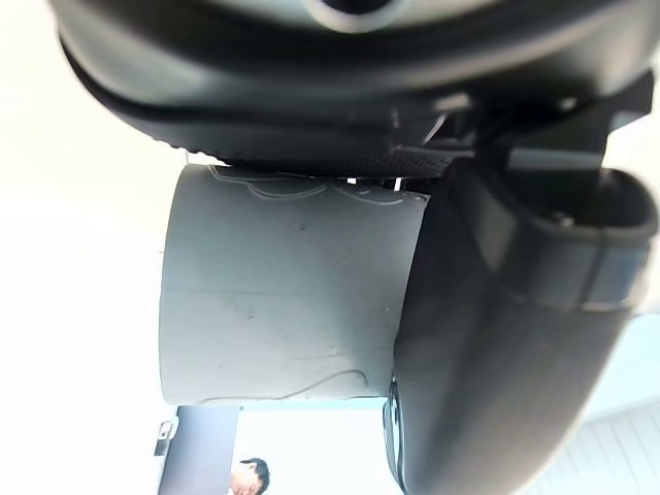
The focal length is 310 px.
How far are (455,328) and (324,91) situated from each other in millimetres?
42

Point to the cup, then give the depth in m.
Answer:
[277,300], 0.067 m

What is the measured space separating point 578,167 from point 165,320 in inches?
3.04

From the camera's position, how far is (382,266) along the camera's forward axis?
7.2 cm

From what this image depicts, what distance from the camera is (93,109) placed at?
0.301 meters

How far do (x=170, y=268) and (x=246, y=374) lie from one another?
0.092 ft

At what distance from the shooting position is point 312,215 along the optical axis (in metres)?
0.072

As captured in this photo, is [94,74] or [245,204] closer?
[94,74]

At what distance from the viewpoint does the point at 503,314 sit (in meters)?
0.043

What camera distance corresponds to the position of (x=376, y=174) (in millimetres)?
75

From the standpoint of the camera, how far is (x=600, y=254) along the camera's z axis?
0.122 feet

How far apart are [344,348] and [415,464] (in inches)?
1.08

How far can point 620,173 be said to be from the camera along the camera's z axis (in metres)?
0.045

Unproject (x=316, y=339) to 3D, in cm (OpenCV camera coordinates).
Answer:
(-0.7, 1.7, 6.9)

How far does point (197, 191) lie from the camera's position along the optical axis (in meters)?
0.068

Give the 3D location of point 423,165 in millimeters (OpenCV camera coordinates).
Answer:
(17, -21, 67)

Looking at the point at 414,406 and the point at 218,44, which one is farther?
the point at 414,406
